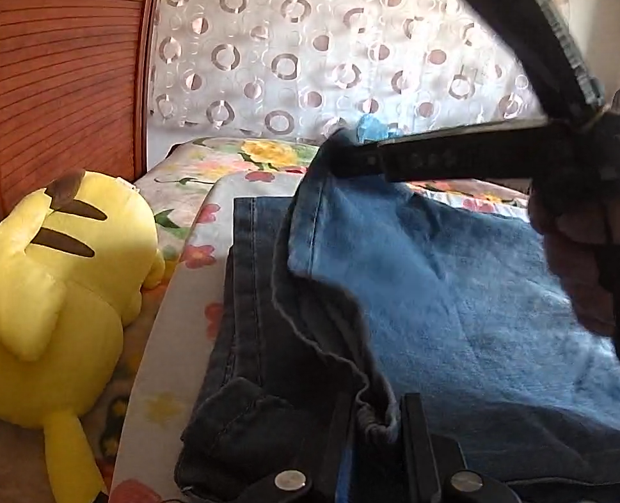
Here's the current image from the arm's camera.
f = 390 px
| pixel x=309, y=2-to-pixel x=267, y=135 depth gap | 0.35 m |
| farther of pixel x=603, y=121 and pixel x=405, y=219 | pixel x=405, y=219 |
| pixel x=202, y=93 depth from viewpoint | 1.90 m |
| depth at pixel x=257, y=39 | 1.77 m |
